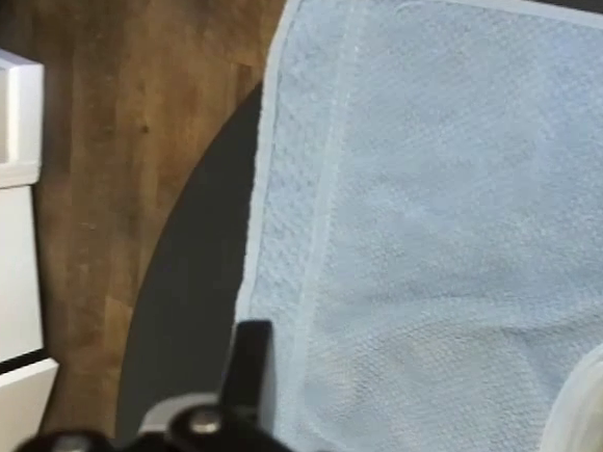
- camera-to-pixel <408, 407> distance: 0.48 m.
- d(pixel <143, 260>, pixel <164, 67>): 0.46 m.
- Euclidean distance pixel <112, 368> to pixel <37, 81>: 0.75 m.
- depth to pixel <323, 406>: 0.53 m.
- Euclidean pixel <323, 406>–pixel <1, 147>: 1.67 m.
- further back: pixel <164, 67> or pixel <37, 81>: Pixel <37, 81>.
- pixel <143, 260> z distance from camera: 1.86 m.
